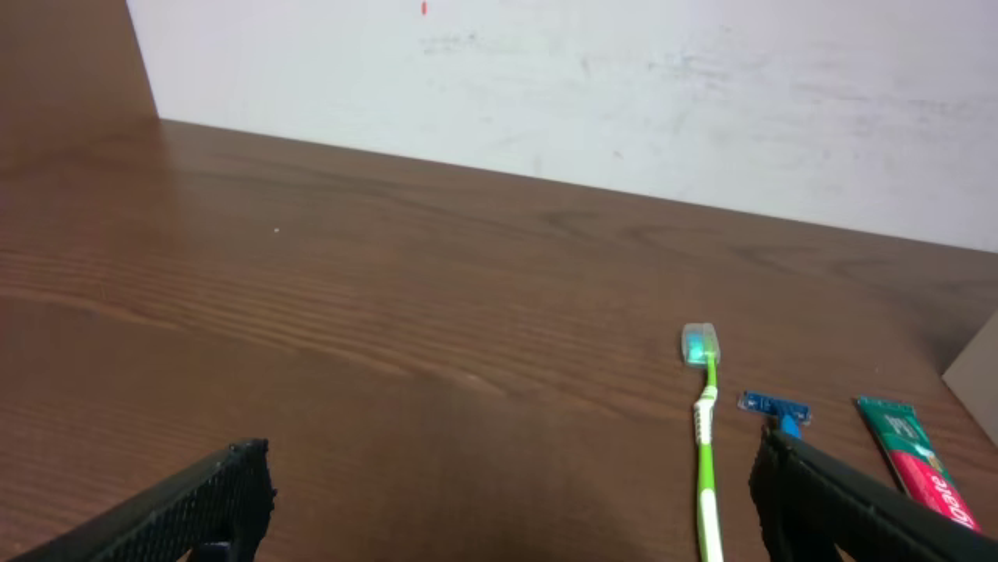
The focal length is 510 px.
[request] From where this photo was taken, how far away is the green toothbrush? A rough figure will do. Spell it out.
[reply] Thirty-six centimetres
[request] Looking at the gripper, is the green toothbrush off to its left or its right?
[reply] Right
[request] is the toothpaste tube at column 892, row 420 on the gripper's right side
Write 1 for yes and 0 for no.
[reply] 1
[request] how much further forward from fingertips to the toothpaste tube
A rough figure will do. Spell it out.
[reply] Seventeen centimetres
